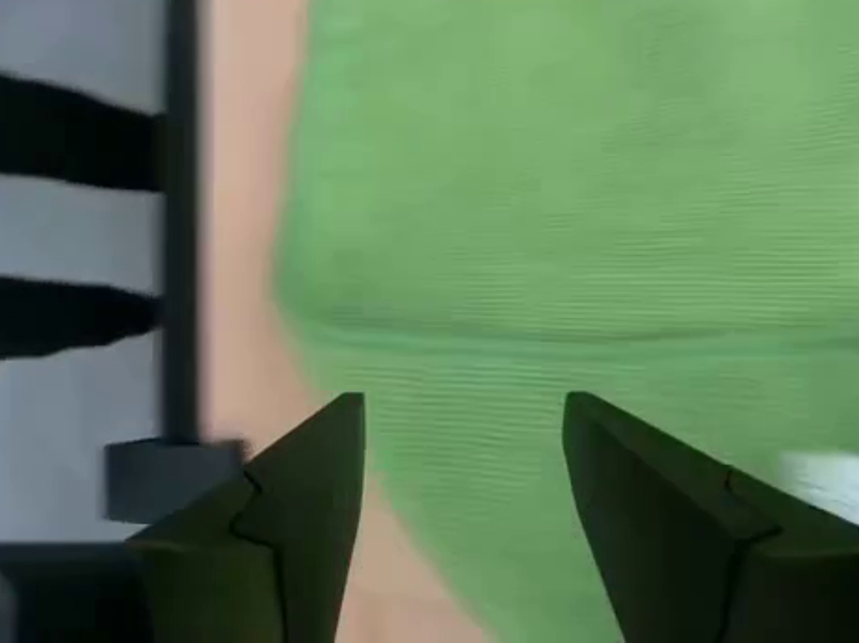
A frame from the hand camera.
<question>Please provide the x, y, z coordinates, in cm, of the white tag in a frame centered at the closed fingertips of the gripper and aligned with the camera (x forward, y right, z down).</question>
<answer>[2.0, 8.4, 1.9]</answer>
